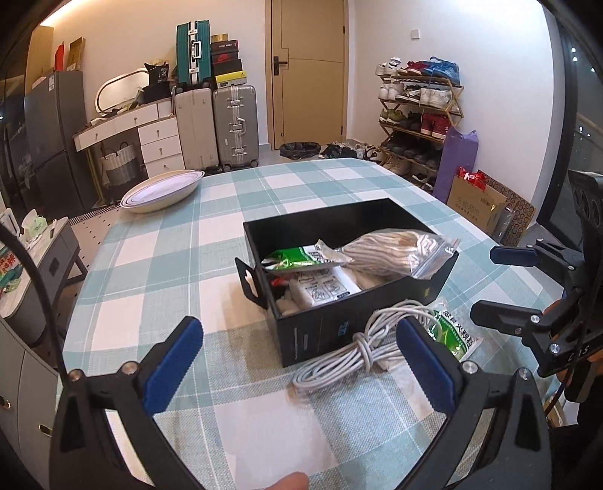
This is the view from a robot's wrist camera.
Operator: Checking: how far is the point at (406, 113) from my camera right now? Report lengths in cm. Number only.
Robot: 150
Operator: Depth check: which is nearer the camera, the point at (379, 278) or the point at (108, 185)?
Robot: point at (379, 278)
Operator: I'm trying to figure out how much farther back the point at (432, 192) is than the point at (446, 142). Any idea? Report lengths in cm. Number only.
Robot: 27
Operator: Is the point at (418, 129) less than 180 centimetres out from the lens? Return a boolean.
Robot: True
